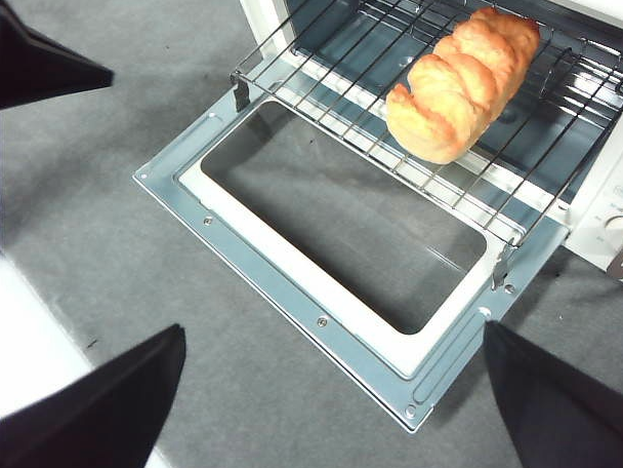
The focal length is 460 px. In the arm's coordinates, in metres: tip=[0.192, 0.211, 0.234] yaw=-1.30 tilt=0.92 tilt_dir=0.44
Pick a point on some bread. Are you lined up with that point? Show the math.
Bread: at (459, 79)
Where the gripper would land, going straight down: (402, 436)
Offset right in the image ≈ 0.055 m
Offset up in the image ≈ 0.166 m
Image right, in the arm's axes = (cos(yaw), sin(yaw)) = (cos(-1.30), sin(-1.30)) = (0.267, -0.964)
Image up, in the arm's axes = (-sin(yaw), cos(yaw)) = (0.964, 0.267)
Move = offset right · image right + offset up · image up = 0.055 · (0.267, -0.964) + 0.166 · (0.964, 0.267) = (0.175, -0.009) m
Goal = tip + move = (0.192, 0.211) + (0.175, -0.009) = (0.367, 0.202) m
Length of the move = √(0.175² + (-0.009)²) = 0.175 m
Lined up (within 0.02 m)? 0.175 ≥ 0.02, so no
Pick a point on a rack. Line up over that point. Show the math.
Rack: at (385, 51)
Where the gripper would land, going straight down: (402, 436)
Offset right in the image ≈ 0.009 m (measured in the arm's xy plane; from this camera angle, the point appears left of the landing spot)
Offset up in the image ≈ 0.323 m
Image right, in the arm's axes = (cos(yaw), sin(yaw)) = (cos(-1.30), sin(-1.30)) = (0.267, -0.964)
Image up, in the arm's axes = (-sin(yaw), cos(yaw)) = (0.964, 0.267)
Move = offset right · image right + offset up · image up = 0.009 · (0.267, -0.964) + 0.323 · (0.964, 0.267) = (0.314, 0.078) m
Goal = tip + move = (0.192, 0.211) + (0.314, 0.078) = (0.506, 0.289) m
Length of the move = √(0.314² + 0.078²) = 0.324 m
Lined up already (within 0.02 m)? 0.324 ≥ 0.02, so no
